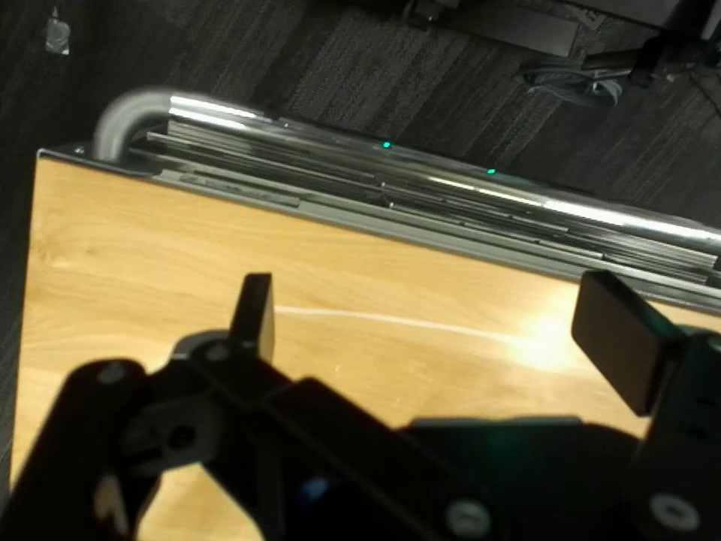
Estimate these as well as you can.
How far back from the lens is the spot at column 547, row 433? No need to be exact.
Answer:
4 inches
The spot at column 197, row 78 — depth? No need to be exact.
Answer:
47 inches
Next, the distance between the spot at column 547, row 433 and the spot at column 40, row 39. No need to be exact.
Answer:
55 inches
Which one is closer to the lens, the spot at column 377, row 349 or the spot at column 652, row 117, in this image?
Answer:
the spot at column 377, row 349
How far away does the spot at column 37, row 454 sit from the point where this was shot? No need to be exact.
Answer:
3 inches
